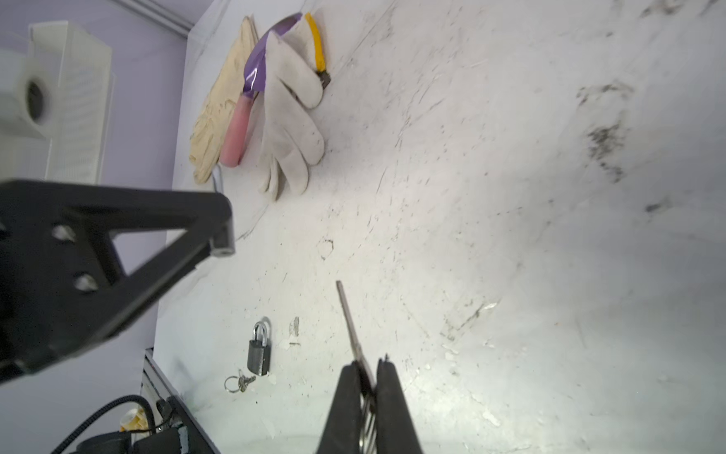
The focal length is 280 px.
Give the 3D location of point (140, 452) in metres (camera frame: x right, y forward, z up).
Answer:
(-0.302, 0.390, -0.286)

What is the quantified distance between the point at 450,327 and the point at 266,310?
22.7 centimetres

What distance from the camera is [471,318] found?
175 mm

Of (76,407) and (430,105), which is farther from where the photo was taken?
(76,407)

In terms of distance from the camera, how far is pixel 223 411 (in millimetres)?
380

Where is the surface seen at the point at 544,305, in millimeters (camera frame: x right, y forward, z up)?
(98, 150, -39)

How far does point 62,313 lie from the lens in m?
0.11

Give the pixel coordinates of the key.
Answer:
(348, 322)

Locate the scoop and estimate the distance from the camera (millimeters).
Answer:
[255, 64], 345 millimeters

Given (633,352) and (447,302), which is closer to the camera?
(633,352)

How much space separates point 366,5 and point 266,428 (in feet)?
1.38

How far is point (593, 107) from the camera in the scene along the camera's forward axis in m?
0.14

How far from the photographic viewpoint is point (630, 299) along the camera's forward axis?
12.8 cm

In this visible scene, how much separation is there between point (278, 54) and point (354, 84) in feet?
0.35

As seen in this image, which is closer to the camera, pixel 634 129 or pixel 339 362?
pixel 634 129

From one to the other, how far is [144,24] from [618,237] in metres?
0.91

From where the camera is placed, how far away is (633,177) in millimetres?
130

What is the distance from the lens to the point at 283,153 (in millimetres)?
312

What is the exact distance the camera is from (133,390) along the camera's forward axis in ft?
2.16
